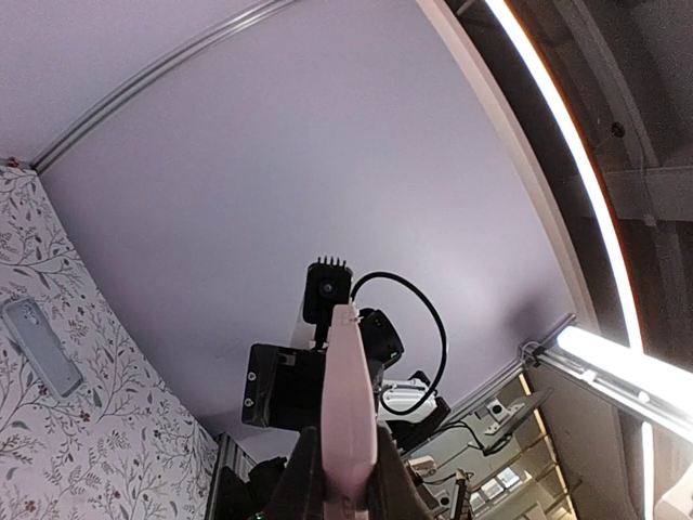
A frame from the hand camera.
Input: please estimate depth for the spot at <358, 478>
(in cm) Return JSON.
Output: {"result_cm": 6.8}
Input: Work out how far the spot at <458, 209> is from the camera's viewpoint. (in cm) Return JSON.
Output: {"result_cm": 79.7}
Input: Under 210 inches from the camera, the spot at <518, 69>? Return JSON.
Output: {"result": true}
